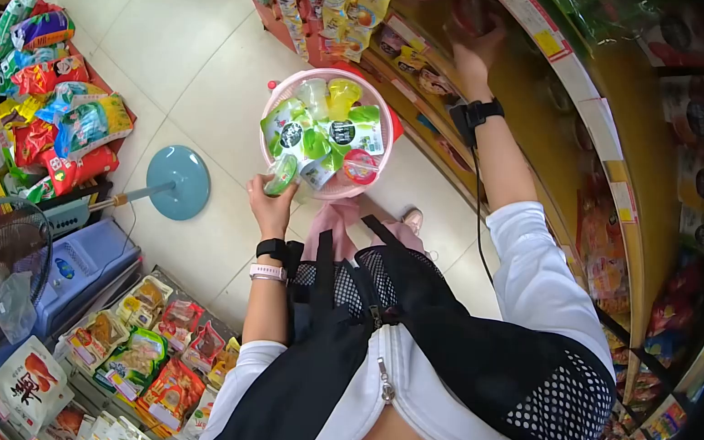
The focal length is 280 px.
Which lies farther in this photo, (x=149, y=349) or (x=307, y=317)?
(x=149, y=349)

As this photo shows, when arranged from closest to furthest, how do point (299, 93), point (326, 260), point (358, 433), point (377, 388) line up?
1. point (358, 433)
2. point (377, 388)
3. point (326, 260)
4. point (299, 93)

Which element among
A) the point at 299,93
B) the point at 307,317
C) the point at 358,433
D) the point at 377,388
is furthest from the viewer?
the point at 299,93

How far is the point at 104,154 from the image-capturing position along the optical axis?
3.158 feet

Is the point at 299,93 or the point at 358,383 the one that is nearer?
the point at 358,383

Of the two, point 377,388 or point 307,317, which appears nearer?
point 377,388

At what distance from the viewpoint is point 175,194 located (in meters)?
1.147

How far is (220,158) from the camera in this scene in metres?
1.136

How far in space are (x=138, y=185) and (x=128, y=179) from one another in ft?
0.317

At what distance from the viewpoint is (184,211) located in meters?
1.193

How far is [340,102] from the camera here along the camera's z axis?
626 millimetres

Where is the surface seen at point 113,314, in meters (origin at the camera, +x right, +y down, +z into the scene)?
(-0.780, 0.343, 0.641)

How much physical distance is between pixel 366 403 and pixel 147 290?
1027 millimetres

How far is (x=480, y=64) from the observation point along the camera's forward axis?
349mm

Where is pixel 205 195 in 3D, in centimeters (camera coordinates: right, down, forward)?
(-68.8, -10.9, 119.2)

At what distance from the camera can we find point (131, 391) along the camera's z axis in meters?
0.465

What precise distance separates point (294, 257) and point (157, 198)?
1091 millimetres

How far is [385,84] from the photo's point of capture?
99.0cm

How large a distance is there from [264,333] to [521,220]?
0.378 meters

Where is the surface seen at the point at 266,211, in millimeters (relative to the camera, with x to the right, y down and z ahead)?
(-150, -13, 473)

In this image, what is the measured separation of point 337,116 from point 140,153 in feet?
3.816

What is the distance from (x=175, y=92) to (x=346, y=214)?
100.8 centimetres

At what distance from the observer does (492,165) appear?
35.2 cm
